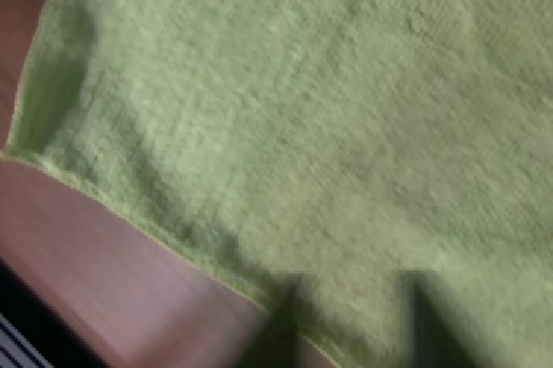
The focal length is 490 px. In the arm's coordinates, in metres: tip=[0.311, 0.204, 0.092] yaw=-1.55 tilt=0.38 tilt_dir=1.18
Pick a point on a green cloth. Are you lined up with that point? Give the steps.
Green cloth: at (465, 68)
Spot straight below the gripper: (442, 149)
Error right in the image ≈ 0.007 m
Error up in the image ≈ 0.032 m
Image right, in the arm's axes = (cos(yaw), sin(yaw)) = (cos(-1.55), sin(-1.55)) = (0.021, -1.000)
Image up, in the arm's axes = (-sin(yaw), cos(yaw)) = (1.000, 0.021)
Move = error right · image right + error up · image up = 0.007 · (0.021, -1.000) + 0.032 · (1.000, 0.021) = (0.032, -0.006) m
New position = tip + move = (0.311, 0.204) + (0.032, -0.006) = (0.343, 0.198) m
Distance to move = √(0.032² + (-0.006)²) = 0.033 m
Lined up (within 0.02 m)? 0.033 ≥ 0.02, so no
